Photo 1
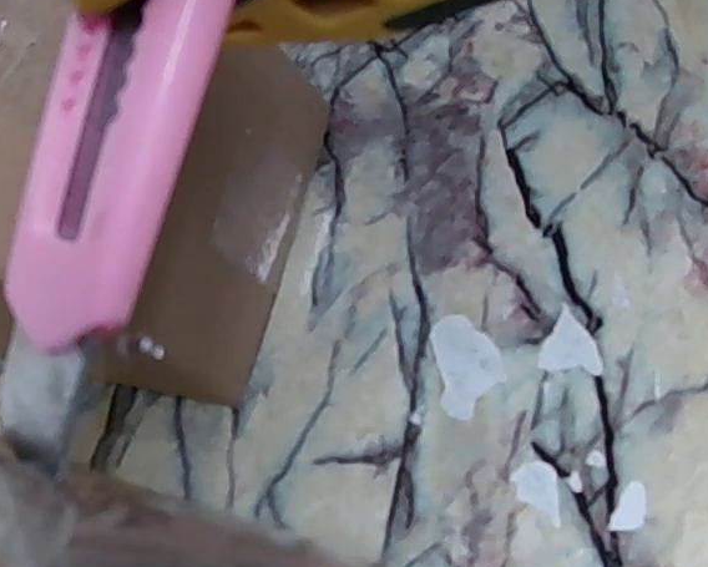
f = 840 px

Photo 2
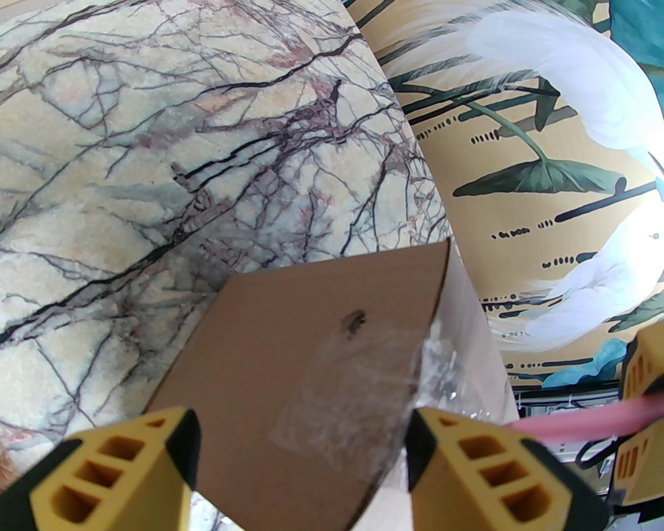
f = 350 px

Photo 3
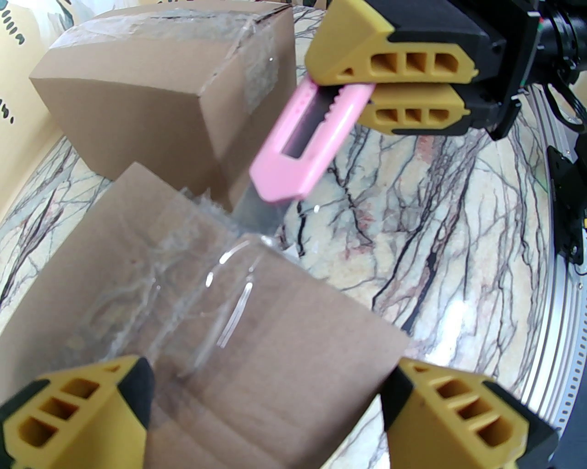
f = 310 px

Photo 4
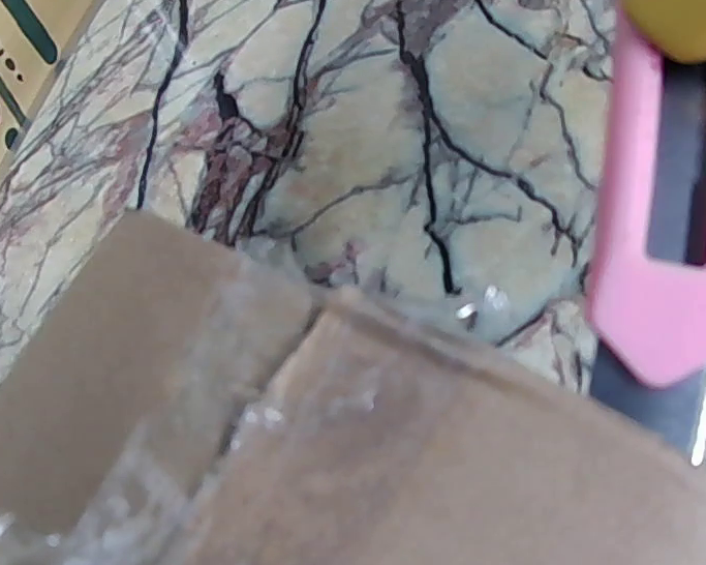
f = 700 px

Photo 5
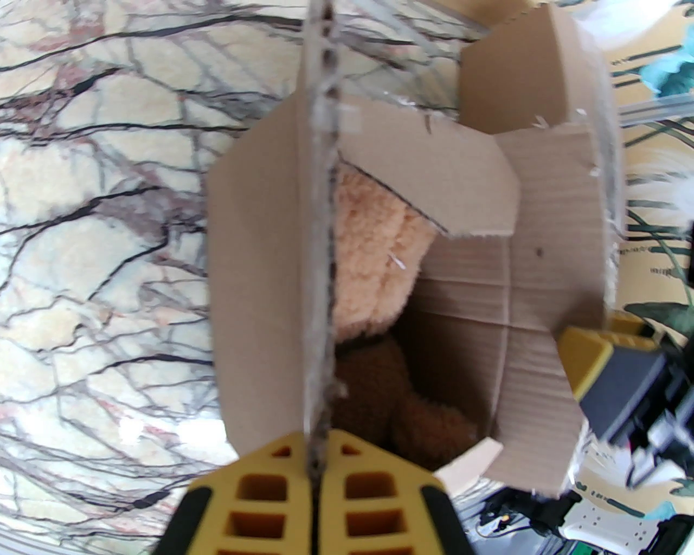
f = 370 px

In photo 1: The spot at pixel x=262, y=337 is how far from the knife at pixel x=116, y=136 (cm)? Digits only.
20.7
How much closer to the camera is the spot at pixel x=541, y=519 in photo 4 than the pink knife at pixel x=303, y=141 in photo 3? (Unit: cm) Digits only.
2.0
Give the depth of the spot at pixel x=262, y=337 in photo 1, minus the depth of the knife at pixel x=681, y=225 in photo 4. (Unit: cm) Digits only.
21.9
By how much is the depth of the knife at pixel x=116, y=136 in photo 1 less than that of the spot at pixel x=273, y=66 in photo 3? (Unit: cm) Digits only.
9.5
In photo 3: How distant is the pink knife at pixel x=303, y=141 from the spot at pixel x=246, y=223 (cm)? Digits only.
3.5
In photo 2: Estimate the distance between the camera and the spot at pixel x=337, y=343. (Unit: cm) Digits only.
13.1
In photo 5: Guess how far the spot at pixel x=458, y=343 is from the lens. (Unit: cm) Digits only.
22.6
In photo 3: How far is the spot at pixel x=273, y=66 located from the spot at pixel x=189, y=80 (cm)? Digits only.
8.4
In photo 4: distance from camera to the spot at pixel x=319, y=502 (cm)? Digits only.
9.4
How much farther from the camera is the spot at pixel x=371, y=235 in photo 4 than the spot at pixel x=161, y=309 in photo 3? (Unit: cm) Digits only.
23.8
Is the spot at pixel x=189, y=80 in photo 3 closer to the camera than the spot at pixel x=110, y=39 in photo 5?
yes
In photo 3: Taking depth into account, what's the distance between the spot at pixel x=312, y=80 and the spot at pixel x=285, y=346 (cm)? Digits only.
9.5
